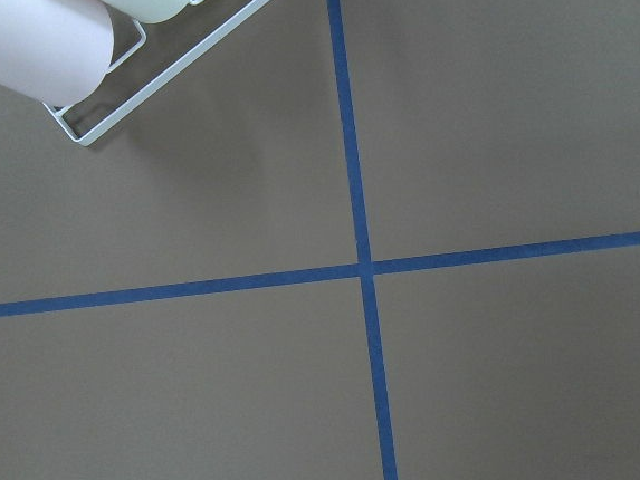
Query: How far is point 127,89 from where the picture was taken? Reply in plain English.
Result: It's 39.3 cm away.
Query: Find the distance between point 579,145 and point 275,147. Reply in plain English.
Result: About 22.3 cm apart.
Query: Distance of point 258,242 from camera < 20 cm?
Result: no
